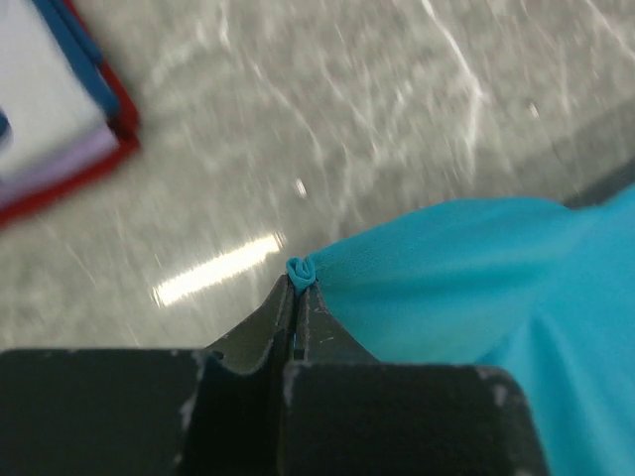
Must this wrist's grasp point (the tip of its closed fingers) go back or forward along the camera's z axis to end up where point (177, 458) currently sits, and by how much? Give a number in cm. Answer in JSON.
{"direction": "back", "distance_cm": 11.7}

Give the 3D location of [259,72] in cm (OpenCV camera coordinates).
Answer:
(-3.9, -11.5, 26.4)

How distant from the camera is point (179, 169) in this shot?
0.257 metres

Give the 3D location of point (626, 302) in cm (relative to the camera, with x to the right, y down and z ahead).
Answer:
(18.7, 3.8, 23.1)

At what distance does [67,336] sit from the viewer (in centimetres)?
24.7

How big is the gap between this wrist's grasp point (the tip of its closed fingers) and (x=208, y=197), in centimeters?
13.4

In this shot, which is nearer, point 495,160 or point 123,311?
point 123,311

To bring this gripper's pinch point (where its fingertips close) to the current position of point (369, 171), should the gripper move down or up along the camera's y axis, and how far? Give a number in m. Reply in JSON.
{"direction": "up", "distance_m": 0.065}

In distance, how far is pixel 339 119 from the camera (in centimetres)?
26.7

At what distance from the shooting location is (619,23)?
285mm

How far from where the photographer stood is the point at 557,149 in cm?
27.7

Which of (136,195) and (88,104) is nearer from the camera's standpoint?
(88,104)

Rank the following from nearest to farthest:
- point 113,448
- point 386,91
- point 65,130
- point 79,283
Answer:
point 113,448, point 65,130, point 79,283, point 386,91

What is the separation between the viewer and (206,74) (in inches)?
10.29

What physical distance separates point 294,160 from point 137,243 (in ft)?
0.384

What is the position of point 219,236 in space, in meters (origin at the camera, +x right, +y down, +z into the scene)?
(-0.064, -0.003, 0.257)

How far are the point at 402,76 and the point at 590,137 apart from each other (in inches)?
5.72

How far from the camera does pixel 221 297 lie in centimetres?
25.5

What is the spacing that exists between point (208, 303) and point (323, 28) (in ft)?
0.672

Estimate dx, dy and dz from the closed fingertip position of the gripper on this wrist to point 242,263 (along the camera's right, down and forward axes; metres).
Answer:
(-0.043, -0.003, 0.108)

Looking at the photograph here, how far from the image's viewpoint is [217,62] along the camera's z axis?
0.262 metres

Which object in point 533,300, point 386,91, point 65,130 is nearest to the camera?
point 65,130

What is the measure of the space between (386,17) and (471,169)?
0.123 m

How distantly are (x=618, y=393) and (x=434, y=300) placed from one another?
0.132 m

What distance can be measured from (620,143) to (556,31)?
95 mm

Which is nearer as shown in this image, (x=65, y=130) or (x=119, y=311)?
(x=65, y=130)

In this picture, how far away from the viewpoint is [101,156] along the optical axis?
229mm
